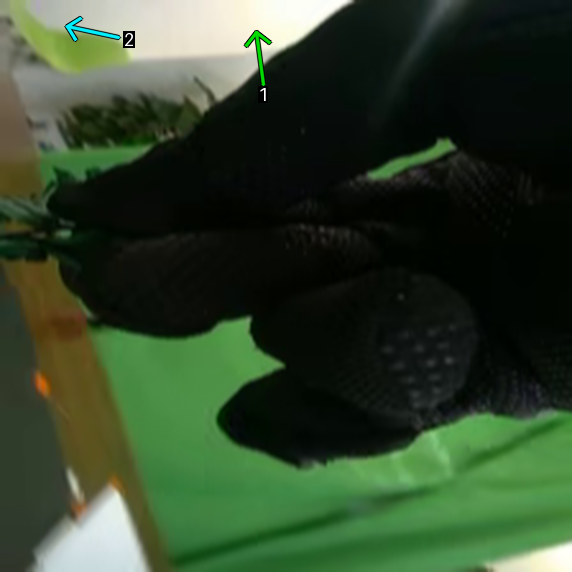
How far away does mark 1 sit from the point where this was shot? Depth: 2.29 m.
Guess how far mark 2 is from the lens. Close to 2.14 m.
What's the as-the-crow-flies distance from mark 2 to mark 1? About 0.81 m apart.
